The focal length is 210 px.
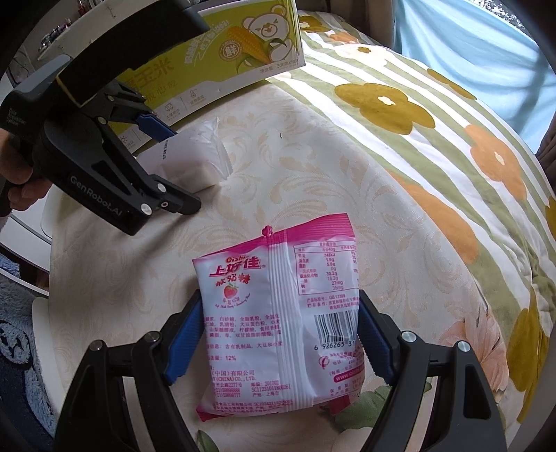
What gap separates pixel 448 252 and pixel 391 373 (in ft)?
0.343

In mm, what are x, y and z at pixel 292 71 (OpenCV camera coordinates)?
(52, -573, 583)

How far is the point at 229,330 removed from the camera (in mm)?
79

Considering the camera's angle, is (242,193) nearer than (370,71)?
Yes

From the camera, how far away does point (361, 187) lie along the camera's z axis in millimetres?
142

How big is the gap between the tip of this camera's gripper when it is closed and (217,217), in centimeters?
7.0

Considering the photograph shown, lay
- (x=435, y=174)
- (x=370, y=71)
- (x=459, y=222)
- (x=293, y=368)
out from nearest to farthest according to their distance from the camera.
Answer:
(x=293, y=368) < (x=459, y=222) < (x=435, y=174) < (x=370, y=71)

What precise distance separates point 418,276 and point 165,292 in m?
0.167

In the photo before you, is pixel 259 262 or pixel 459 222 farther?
pixel 459 222

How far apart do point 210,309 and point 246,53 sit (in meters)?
0.257

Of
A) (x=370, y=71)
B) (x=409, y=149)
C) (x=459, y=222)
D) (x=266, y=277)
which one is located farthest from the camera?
(x=370, y=71)

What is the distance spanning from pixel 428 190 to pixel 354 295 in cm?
33.7

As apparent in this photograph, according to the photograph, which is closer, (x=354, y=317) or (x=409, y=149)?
(x=354, y=317)

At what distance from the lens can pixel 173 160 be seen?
125 millimetres

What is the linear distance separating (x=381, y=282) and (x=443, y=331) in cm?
5.5

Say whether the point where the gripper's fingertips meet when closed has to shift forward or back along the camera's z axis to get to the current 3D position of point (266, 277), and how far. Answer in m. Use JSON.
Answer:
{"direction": "back", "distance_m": 0.037}

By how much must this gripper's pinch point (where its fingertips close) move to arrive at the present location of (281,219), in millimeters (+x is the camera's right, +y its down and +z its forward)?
(1, -47, 13)

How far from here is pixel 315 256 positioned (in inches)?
3.85

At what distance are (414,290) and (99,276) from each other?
0.824 ft

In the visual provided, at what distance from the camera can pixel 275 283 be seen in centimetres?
9.0

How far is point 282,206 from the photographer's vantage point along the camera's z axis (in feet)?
0.479

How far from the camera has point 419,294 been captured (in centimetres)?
10.4

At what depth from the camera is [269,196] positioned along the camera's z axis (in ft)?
0.497

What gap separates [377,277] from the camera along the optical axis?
114 mm

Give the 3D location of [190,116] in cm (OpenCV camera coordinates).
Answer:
(-10.7, -14.6, 21.8)

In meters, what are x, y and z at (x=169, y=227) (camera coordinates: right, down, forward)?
(-0.086, -0.006, 0.153)

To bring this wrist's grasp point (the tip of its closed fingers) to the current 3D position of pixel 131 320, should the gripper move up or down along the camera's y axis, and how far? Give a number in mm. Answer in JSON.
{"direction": "down", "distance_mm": 28}
